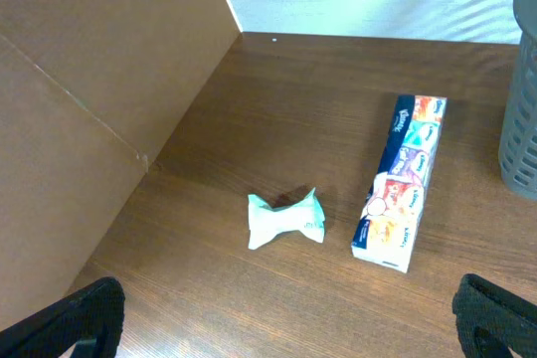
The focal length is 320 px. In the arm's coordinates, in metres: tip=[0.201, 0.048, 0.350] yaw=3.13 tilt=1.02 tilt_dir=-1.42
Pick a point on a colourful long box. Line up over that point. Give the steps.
Colourful long box: pixel (394, 205)
Going straight down, the gripper lands at: (370, 355)
Offset right in the image ≈ 0.051 m
Offset up in the image ≈ 0.172 m
Image right, in the arm's axes = (cos(yaw), sin(yaw)) = (cos(3.13), sin(3.13)) = (-1.000, 0.012)
Image up, in the arm's axes = (-sin(yaw), cos(yaw)) = (-0.012, -1.000)
Move = offset right × image right + offset up × image up = 0.051 × (-1.000, 0.012) + 0.172 × (-0.012, -1.000) = (-0.053, -0.171) m
Goal = tip + move = (0.201, 0.048) + (-0.053, -0.171) = (0.148, -0.123) m
Length of the move = √((-0.053)² + (-0.171)²) = 0.179 m
Lined up before moving (within 0.02 m)? 0.179 ≥ 0.02, so no
